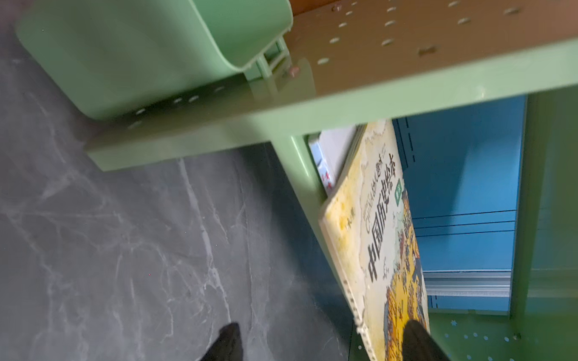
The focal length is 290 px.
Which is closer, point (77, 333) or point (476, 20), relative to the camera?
point (476, 20)

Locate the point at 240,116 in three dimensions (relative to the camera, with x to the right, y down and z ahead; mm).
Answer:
(-18, -24, 115)

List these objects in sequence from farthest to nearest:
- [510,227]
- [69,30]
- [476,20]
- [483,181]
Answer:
[510,227] → [483,181] → [69,30] → [476,20]

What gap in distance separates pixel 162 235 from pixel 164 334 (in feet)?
0.200

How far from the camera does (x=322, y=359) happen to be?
0.408 m

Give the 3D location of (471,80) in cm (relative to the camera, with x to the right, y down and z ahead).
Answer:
(5.5, -2.8, 7.9)

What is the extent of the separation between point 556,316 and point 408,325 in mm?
284

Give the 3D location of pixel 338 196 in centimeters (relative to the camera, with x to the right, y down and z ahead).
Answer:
(2.4, 0.7, 13.3)

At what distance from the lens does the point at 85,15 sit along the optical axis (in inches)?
4.88

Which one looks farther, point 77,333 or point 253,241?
point 253,241

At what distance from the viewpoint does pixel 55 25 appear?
13.4 centimetres

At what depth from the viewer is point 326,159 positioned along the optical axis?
0.127m

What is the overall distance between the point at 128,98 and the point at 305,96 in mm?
94

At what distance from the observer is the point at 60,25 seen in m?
0.132

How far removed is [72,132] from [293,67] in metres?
0.125

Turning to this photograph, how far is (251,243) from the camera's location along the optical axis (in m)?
0.296

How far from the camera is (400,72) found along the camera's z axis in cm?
9.1

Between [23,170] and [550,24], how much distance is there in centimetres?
21.8

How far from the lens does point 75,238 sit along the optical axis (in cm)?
16.6

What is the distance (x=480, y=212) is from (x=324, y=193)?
0.474 meters

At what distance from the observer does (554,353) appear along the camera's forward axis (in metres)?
0.267

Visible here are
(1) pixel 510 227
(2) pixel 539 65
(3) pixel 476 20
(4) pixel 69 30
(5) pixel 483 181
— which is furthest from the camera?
(1) pixel 510 227

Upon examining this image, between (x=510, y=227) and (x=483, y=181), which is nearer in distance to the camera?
(x=483, y=181)
